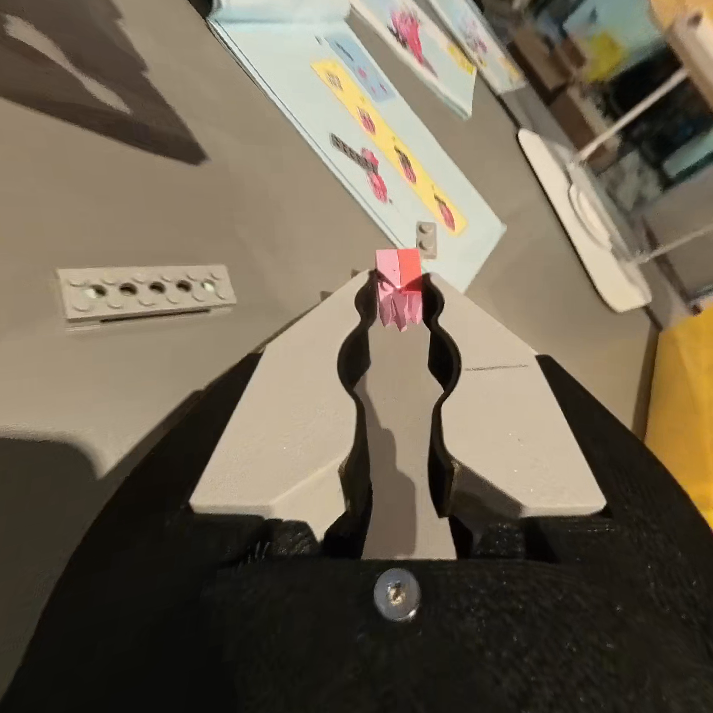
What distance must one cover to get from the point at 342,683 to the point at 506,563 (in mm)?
23

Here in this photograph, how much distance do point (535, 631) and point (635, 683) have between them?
0.010 m

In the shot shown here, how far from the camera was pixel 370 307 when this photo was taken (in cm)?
12.5

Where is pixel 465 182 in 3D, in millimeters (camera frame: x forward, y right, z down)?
(294, 86, -136)

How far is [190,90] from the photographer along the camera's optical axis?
7.15 inches

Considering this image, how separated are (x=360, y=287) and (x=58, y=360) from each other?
0.087 meters

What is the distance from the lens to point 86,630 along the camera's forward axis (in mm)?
59

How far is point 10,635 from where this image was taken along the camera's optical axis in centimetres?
10.5

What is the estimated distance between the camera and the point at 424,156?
0.901 feet

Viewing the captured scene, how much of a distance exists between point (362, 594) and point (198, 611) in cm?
2.0

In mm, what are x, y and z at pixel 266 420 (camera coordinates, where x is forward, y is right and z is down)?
(83, -17, 12)

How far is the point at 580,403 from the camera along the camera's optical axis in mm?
79

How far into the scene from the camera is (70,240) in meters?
0.136

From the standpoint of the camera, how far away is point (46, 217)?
13.5 centimetres

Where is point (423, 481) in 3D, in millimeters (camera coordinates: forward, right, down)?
(178, 31, 52)

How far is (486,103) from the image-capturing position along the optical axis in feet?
1.270
